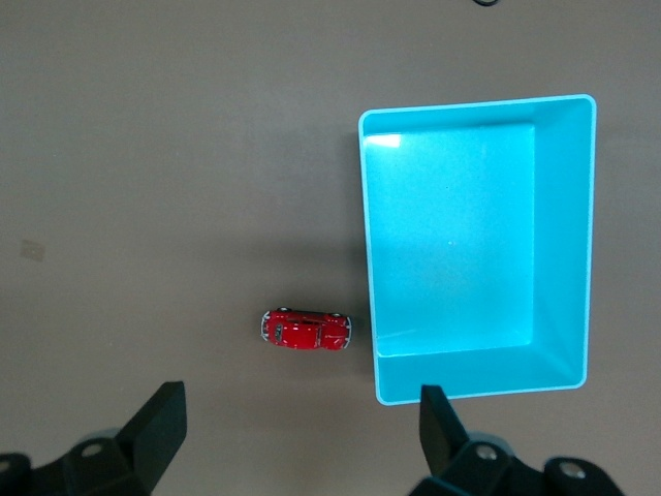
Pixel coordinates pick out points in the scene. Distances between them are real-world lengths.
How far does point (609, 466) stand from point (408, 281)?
0.409 metres

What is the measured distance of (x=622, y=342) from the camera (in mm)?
546

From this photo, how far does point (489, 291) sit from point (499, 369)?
0.099 metres

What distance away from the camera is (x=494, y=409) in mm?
557

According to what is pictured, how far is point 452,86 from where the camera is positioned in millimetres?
490

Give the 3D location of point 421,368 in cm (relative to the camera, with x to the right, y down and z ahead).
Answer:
(11.2, 15.0, 50.3)

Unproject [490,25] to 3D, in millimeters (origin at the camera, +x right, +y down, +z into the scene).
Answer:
(190, -272, 480)

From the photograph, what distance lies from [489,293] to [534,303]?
5.9cm

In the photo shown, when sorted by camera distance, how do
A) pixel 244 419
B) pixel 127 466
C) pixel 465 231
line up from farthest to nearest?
1. pixel 244 419
2. pixel 465 231
3. pixel 127 466

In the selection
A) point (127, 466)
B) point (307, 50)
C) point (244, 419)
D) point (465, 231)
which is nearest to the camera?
point (127, 466)

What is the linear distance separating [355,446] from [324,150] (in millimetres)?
409

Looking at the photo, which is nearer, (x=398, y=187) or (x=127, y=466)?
(x=127, y=466)

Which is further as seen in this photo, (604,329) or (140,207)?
(604,329)

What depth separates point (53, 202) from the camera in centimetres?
50.0

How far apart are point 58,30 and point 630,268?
2.560 feet

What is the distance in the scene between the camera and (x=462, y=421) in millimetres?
558

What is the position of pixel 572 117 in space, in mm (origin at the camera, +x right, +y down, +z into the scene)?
(258, -143, 427)

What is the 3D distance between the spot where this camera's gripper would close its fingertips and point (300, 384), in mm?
403

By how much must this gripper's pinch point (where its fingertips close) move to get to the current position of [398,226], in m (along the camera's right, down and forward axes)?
(0.094, -0.089, 0.351)

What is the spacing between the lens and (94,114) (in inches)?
19.12

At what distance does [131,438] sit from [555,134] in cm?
50.7

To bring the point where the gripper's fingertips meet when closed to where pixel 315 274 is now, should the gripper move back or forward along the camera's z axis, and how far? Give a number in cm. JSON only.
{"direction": "forward", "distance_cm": 35.9}

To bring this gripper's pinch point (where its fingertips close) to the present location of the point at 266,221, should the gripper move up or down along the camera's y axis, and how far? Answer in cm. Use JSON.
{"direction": "up", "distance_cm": 9.5}

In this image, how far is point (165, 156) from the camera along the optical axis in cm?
49.5

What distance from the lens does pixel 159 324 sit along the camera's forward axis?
1.733 feet

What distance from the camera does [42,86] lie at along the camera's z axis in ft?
1.572

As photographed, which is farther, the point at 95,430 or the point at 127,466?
the point at 95,430
